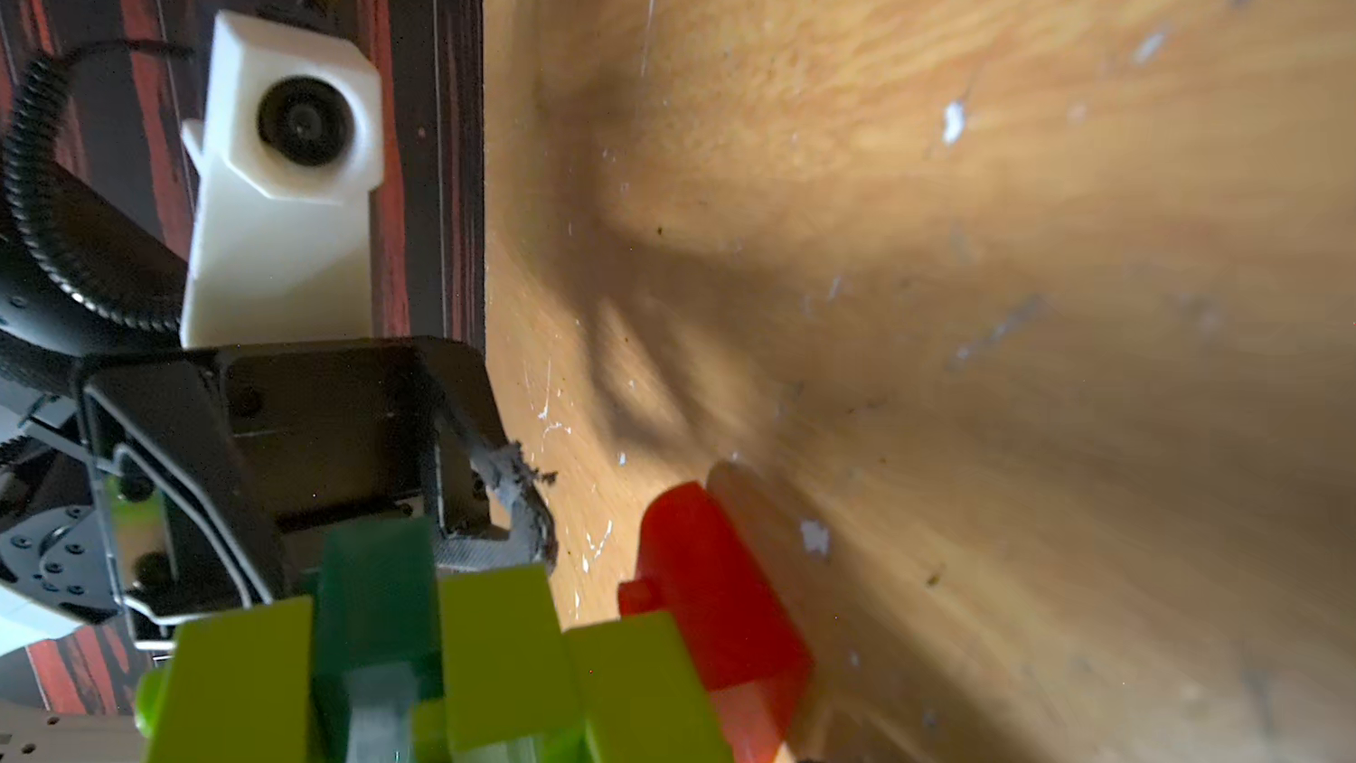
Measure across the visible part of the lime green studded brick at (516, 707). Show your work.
Real span ≈ 1.9 cm
Opposite edges: (446, 719), (578, 697)
Span in the image = sqrt((578 - 446)^2 + (719 - 697)^2) = 134 px
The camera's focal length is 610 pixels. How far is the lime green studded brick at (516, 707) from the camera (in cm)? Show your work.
Distance = focal length * real span / span in the image = 610 * 1.9 / 134 = 8.6 cm
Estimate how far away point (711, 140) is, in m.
0.123
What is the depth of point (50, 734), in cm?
35.5
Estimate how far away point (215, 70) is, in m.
0.136
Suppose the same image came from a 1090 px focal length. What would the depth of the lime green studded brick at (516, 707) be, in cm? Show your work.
Distance = focal length * real span / span in the image = 1090 * 1.9 / 134 = 15.5 cm
